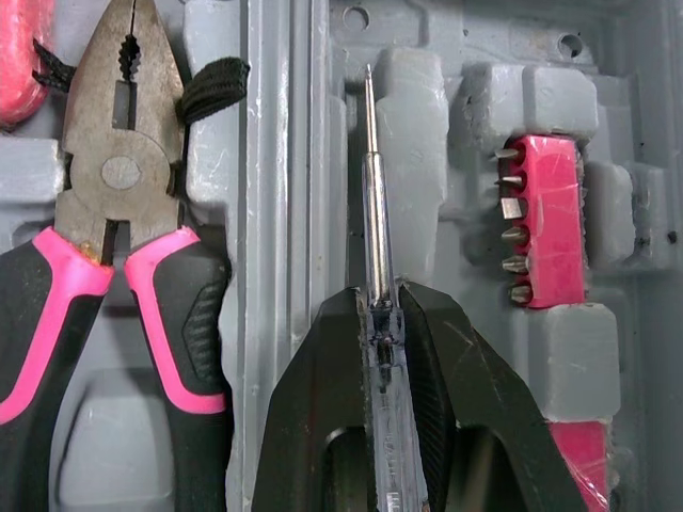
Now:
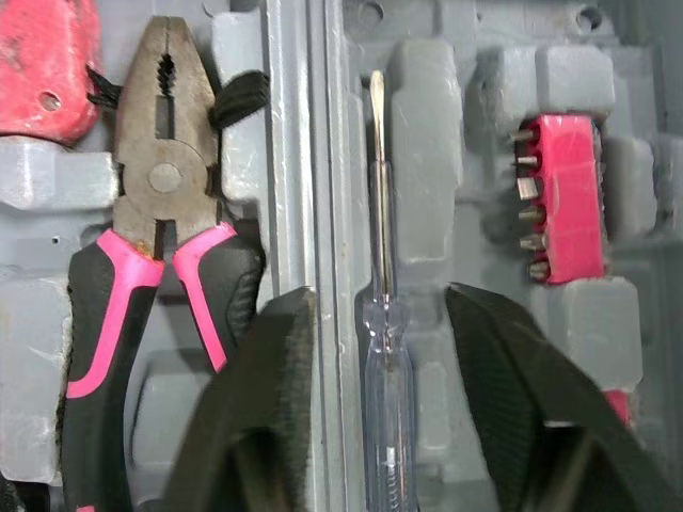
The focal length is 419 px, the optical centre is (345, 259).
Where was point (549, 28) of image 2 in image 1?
[532, 51]
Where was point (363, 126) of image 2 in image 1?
[345, 132]
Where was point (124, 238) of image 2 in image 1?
[66, 238]
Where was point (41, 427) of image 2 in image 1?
out of view
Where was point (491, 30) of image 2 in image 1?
[476, 47]
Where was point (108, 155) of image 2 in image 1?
[54, 142]
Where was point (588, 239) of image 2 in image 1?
[570, 264]
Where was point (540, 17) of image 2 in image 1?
[525, 39]
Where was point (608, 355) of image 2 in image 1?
[588, 385]
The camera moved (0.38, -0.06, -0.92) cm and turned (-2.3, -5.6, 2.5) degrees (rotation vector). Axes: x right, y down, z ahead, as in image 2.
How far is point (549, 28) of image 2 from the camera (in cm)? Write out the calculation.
In image 1: (532, 51)
Lens distortion: small
Corrected for the turn = (532, 51) rotated by (2.3, 5.6, -2.5) degrees = (578, 9)
Disparity in x = 578 - 549 = 29 px
Pixels from centre = 578 - 345 = 233 px
Depth = (focal length * move right - pixels from centre * move ahead) / disparity = (419 * 0.38 - 233 * (-0.92)) / 29 = (159.22 - (-214.36)) / 29 = 373.58 / 29 = 12.9 cm
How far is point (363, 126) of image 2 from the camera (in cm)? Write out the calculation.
In image 1: (345, 132)
Lens distortion: small
Corrected for the turn = (345, 132) rotated by (2.3, 5.6, -2.5) degrees = (380, 112)
Disparity in x = 380 - 363 = 17 px
Pixels from centre = 380 - 345 = 35 px
Depth = (focal length * move right - pixels from centre * move ahead) / disparity = (419 * 0.38 - 35 * (-0.92)) / 17 = (159.22 - (-32.2)) / 17 = 191.42 / 17 = 11.3 cm
